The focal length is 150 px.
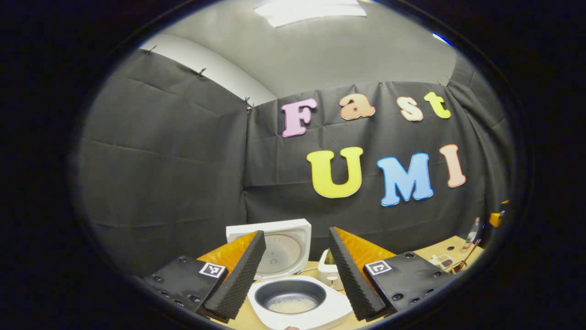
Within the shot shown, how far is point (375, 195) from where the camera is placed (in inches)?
28.41

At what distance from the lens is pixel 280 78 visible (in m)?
2.366

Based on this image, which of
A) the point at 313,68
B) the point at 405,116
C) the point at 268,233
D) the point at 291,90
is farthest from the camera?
the point at 291,90

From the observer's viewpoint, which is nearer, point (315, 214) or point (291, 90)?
point (315, 214)

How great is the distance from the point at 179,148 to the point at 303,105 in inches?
37.73

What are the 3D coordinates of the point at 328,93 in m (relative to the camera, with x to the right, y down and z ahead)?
(0.283, -0.665, 1.015)

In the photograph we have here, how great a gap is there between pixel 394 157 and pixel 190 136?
1.239 metres

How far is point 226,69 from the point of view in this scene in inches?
65.98

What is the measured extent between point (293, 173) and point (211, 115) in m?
0.771

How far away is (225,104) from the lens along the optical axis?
1.041 metres

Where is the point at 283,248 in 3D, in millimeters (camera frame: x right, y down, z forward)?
(-32, 292, 397)

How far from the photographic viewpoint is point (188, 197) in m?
0.661

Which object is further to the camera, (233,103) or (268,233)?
(233,103)

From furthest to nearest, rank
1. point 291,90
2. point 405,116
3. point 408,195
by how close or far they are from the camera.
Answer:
point 291,90 > point 405,116 > point 408,195

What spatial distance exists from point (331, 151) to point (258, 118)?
78.3 cm

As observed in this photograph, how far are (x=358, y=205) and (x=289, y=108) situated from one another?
97.7cm

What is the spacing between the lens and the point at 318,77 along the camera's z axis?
228.6cm

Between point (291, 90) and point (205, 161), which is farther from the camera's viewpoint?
point (291, 90)

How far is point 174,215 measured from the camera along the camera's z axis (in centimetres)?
54.4

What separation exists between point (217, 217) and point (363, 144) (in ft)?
3.539

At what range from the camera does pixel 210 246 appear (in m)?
0.688

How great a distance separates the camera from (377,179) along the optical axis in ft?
2.404

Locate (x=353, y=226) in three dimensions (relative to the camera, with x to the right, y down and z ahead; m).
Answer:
(0.350, 0.392, 0.737)
